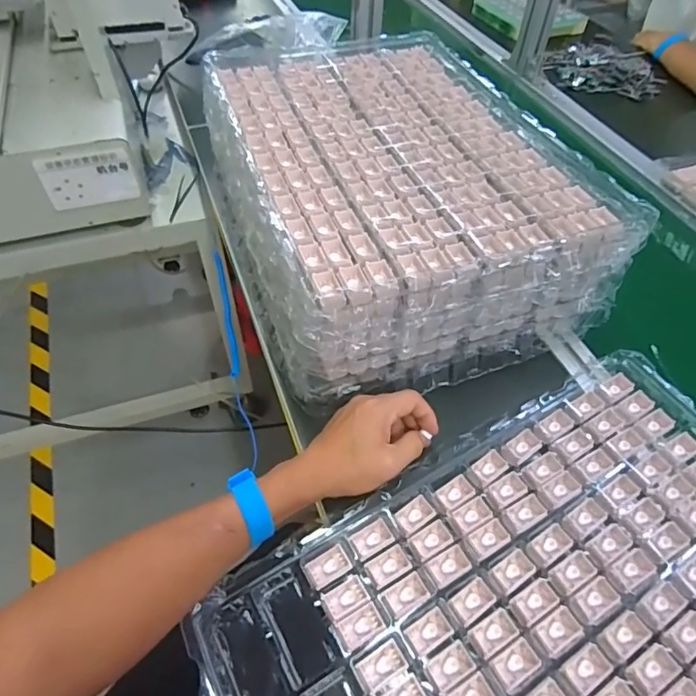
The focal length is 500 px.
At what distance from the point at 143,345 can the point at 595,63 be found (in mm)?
1297

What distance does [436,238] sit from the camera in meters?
0.468

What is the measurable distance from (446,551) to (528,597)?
0.071 metres

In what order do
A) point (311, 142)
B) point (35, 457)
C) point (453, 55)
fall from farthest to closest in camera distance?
point (35, 457), point (453, 55), point (311, 142)

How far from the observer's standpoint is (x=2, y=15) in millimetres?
845

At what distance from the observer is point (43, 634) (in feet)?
0.925

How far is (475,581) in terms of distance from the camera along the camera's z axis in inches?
15.98

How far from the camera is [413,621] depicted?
381 mm

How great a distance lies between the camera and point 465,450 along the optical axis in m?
0.457

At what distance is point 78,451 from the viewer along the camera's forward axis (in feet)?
4.156

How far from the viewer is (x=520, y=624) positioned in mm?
386

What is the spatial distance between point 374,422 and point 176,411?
0.924 metres

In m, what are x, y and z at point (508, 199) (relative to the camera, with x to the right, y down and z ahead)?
(0.164, -0.152, 0.512)

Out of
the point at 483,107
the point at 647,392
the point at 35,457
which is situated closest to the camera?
the point at 647,392

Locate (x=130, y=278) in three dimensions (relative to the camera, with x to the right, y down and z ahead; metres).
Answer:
(-0.624, -0.200, 1.434)

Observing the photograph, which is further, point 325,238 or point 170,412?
point 170,412

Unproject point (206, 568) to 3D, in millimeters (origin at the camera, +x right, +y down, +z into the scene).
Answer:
(-103, 161, 365)

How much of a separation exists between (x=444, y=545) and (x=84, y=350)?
1325 mm

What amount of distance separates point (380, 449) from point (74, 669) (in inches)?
9.84

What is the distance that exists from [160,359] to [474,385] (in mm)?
1115

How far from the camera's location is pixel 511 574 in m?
0.409

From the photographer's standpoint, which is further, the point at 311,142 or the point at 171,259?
the point at 171,259
